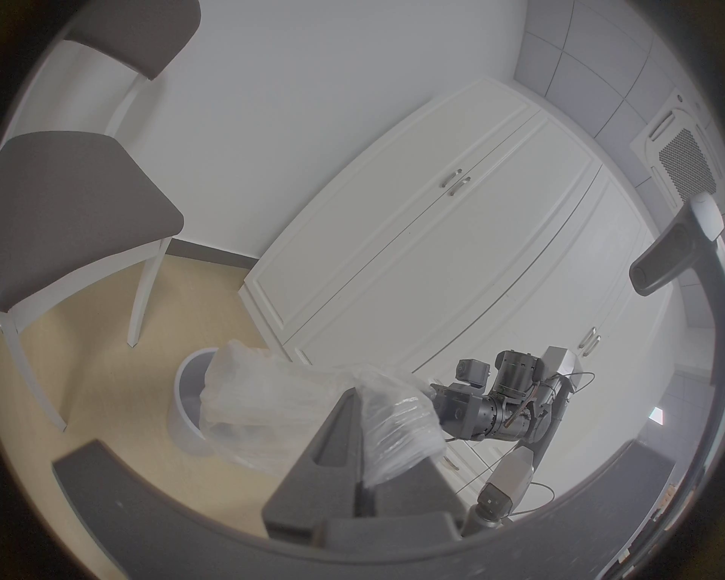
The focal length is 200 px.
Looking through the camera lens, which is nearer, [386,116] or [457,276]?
[457,276]

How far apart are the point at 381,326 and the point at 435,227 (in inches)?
15.56

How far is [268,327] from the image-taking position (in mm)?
842

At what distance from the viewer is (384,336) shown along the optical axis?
67.2 centimetres

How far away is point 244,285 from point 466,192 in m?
1.076

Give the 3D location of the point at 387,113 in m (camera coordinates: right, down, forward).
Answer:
(0.137, -0.971, 0.832)

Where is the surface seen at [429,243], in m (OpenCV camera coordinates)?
(0.231, -0.162, 0.645)

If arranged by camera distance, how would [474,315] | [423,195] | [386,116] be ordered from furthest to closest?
1. [386,116]
2. [423,195]
3. [474,315]

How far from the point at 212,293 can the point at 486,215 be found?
117.4 cm

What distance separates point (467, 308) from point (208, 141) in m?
1.065

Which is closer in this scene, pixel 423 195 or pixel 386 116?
pixel 423 195

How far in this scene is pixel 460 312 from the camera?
1.958ft

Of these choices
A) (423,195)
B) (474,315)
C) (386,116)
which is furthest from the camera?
(386,116)

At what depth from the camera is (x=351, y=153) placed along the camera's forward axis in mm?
958

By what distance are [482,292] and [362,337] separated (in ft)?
1.447

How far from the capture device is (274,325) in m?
0.820

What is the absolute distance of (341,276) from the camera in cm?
73.4

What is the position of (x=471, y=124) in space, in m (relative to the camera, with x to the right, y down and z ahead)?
(0.471, -0.718, 0.613)

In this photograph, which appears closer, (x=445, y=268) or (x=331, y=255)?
(x=445, y=268)

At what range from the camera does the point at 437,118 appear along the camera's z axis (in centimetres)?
65.7

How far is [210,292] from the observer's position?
758 millimetres

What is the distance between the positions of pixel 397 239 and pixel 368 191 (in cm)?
23.8

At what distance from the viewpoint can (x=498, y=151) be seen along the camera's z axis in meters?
0.579
